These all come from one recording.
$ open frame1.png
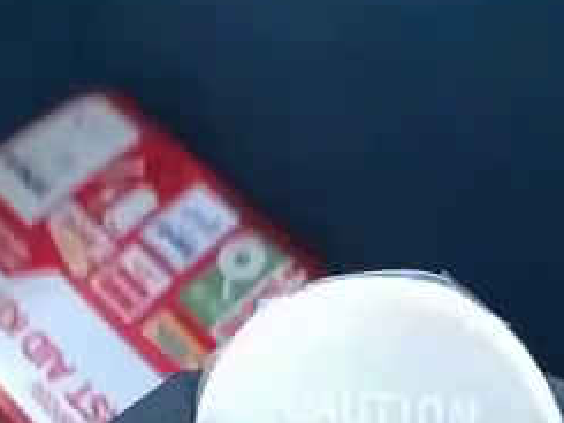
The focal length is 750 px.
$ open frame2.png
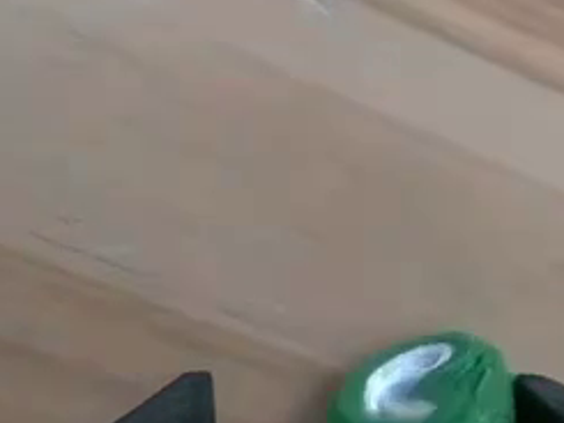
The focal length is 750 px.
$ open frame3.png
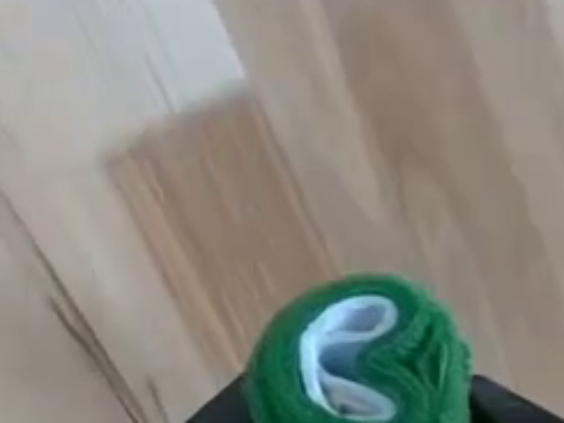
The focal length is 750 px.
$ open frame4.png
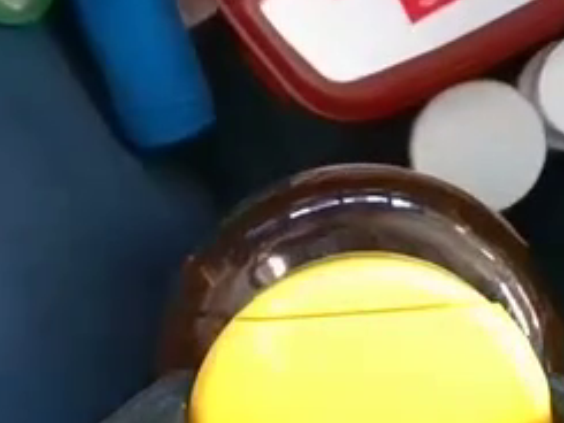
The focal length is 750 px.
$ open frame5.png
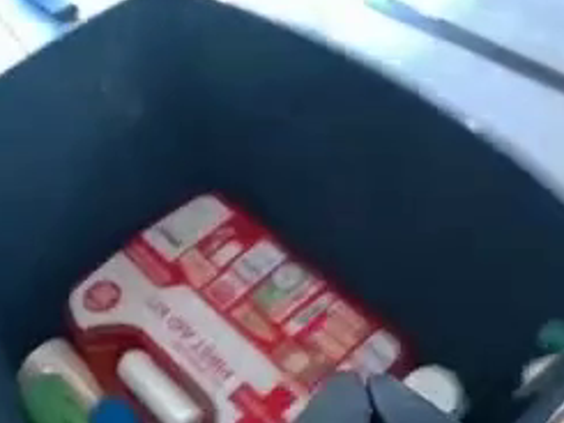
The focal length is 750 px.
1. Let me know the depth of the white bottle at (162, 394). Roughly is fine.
Roughly 516 millimetres
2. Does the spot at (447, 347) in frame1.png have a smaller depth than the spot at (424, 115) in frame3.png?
Yes
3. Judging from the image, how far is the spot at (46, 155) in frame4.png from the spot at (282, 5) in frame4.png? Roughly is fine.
Roughly 86 millimetres
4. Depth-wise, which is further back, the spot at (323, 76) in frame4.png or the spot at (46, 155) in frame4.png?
The spot at (323, 76) in frame4.png
